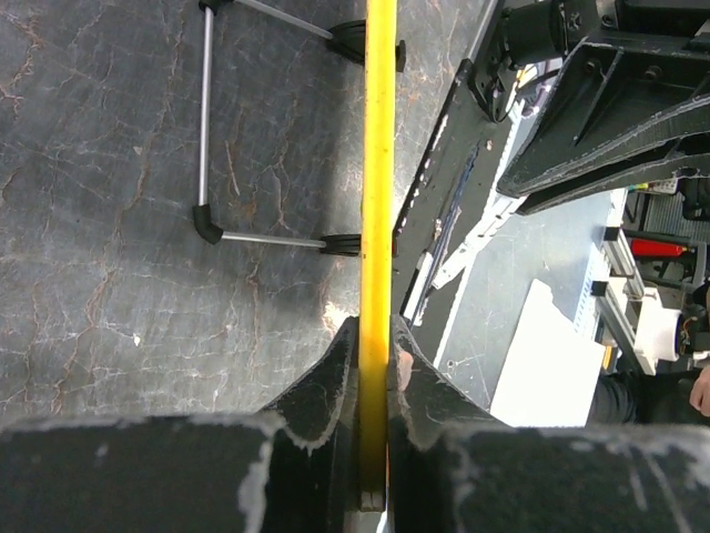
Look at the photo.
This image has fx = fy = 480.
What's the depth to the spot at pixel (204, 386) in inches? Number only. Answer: 12.2
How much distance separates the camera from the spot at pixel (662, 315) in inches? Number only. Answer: 38.6
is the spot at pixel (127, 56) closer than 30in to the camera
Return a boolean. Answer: True
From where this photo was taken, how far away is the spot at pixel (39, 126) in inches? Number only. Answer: 9.4
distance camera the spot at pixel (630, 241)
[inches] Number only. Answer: 159.1
